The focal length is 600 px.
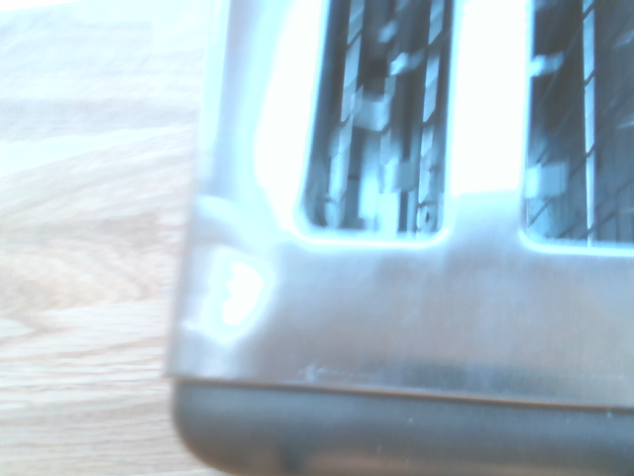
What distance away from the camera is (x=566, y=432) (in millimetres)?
141

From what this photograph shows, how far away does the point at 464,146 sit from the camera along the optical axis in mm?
153

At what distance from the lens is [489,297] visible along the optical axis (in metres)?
0.143

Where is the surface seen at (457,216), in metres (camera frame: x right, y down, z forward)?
(0.034, -0.004, 0.149)

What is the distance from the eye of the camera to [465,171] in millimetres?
151

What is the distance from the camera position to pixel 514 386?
0.140 metres

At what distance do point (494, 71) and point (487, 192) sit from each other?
0.033 metres

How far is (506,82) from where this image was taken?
156mm

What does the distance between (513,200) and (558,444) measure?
0.191 feet

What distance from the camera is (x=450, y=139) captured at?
154mm

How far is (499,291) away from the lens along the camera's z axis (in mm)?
144

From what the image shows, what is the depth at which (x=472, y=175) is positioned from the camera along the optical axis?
0.495 feet

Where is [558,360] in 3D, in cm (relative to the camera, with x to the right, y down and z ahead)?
(5.5, 3.0, 14.0)

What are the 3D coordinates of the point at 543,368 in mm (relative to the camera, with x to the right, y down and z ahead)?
(52, 31, 140)

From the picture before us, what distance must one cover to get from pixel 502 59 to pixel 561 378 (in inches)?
3.19

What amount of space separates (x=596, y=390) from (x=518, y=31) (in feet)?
0.301
